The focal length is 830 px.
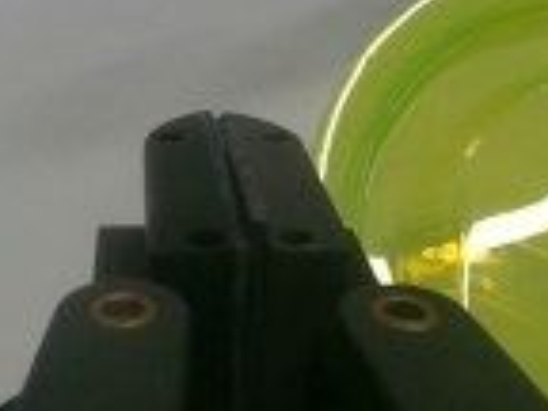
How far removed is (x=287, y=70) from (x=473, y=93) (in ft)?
0.140

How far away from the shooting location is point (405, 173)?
0.519 ft

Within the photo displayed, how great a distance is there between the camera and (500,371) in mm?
73

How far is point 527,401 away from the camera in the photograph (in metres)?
0.070

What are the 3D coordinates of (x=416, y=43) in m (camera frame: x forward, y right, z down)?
(0.152, 0.025, -0.029)

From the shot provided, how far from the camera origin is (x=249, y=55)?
18.6 centimetres

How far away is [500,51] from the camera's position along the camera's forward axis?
16.3 cm

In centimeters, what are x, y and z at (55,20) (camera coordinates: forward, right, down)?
(17.9, -4.9, -4.1)

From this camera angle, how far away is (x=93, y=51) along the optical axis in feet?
0.584

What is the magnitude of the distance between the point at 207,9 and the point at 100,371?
13.4 cm

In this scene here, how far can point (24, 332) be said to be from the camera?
0.148 metres

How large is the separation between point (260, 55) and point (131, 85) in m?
0.030

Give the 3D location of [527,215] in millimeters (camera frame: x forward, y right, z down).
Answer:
(164, 47, 2)

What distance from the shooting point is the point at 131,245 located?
3.61 inches

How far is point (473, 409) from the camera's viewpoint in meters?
0.068
